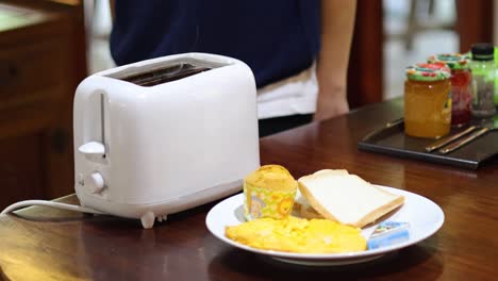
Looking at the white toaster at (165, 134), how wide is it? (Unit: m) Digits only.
0.220
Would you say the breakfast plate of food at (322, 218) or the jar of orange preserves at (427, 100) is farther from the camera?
jar of orange preserves
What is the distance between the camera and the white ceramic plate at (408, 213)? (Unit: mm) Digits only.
1536
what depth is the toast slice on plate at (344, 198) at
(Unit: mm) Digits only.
1529
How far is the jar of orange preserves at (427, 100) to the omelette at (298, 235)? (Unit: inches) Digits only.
18.9
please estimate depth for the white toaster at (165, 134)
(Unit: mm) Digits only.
1538
